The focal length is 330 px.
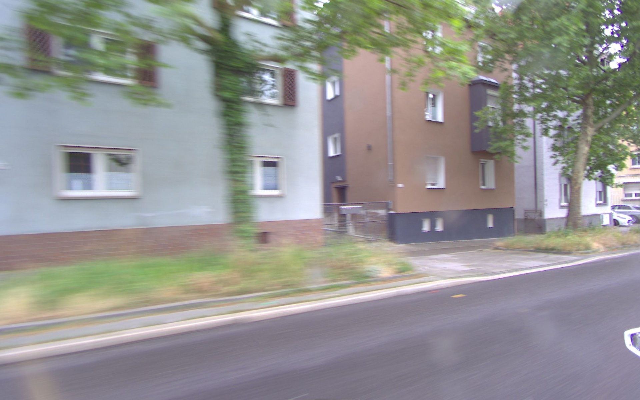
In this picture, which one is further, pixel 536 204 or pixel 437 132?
pixel 536 204

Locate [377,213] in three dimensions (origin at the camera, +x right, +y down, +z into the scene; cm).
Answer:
(260, 50, 1554)

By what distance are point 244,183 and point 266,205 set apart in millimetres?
5618

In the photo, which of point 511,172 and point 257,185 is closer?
point 257,185

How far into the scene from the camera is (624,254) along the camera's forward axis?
1005cm

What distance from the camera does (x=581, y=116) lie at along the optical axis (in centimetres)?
1264

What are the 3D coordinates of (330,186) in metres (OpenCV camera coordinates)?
(0.47, -0.92, 19.18)

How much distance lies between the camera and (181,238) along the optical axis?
402 inches

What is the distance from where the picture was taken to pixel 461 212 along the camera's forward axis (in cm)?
1698

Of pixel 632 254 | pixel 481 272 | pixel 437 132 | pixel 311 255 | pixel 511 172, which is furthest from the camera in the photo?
pixel 511 172

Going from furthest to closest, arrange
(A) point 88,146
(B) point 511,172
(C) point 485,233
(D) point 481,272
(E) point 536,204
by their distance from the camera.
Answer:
(E) point 536,204
(B) point 511,172
(C) point 485,233
(A) point 88,146
(D) point 481,272

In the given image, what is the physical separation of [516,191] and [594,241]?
13.1 meters

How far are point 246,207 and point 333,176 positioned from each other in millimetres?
13099

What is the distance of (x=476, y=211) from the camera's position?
17.7m

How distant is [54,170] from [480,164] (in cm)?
1930

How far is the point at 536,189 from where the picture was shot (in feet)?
71.3

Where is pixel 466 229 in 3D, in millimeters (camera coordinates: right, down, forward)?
(7545, 1383, 17247)

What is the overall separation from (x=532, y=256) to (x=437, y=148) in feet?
26.1

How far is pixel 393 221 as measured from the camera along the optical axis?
14.7 metres

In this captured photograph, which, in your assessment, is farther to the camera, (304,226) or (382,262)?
(304,226)

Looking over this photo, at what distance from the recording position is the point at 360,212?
55.4 ft

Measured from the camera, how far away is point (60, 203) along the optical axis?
8693mm

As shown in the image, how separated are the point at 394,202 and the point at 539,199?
1308cm
